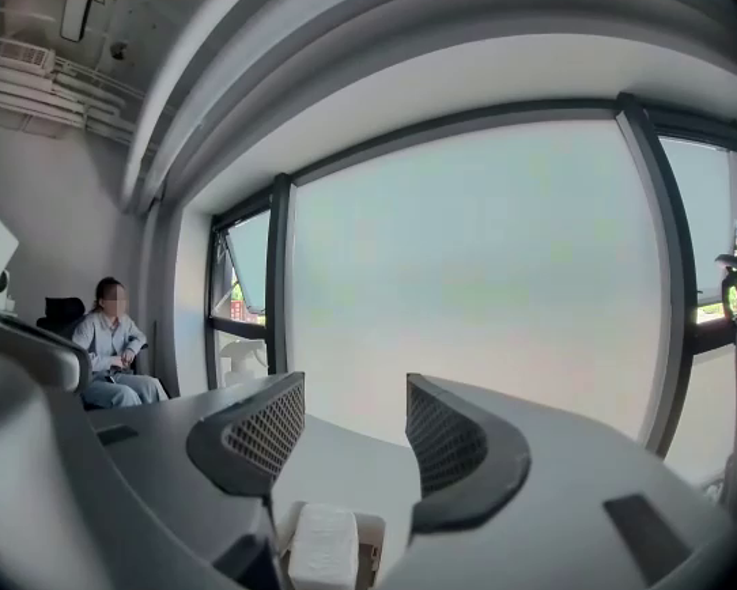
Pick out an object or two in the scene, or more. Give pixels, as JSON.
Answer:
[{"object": "packet", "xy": [322, 549]}, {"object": "container", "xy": [369, 534]}]

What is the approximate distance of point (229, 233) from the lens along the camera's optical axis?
1394mm

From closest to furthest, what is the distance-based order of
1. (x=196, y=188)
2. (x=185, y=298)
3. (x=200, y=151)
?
(x=200, y=151), (x=196, y=188), (x=185, y=298)

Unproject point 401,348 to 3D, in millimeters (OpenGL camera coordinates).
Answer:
(125, -201, -757)

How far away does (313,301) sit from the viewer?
955 millimetres

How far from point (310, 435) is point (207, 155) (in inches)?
61.92

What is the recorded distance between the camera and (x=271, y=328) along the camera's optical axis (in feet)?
3.119

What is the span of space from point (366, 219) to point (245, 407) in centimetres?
83.4

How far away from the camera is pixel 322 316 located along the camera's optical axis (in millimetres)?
929

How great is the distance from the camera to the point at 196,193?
3.317 ft

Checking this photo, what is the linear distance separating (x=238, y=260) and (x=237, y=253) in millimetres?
60

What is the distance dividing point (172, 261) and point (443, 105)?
1997mm

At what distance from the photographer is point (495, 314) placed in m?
0.609

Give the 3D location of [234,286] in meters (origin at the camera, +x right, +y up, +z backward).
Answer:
(-1.012, 0.055, -1.381)

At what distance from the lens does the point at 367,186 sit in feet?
2.676

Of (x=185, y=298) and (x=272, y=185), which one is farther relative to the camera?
(x=185, y=298)

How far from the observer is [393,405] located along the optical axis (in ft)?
2.532

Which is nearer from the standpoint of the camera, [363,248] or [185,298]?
[363,248]
